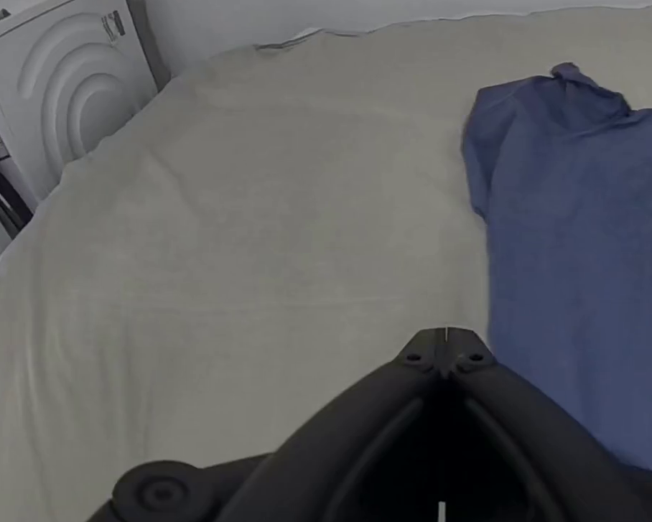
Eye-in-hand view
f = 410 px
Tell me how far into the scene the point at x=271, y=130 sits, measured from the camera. About 58.0 cm from the camera.
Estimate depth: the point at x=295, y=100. Depth: 63.6 cm.
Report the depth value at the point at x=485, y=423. Approximately 7.5 cm.
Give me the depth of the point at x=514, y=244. Around 29.8 cm.
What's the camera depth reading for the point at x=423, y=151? Estimated at 43.7 cm.
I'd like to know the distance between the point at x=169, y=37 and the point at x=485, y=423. Straight line: 140.4 cm.
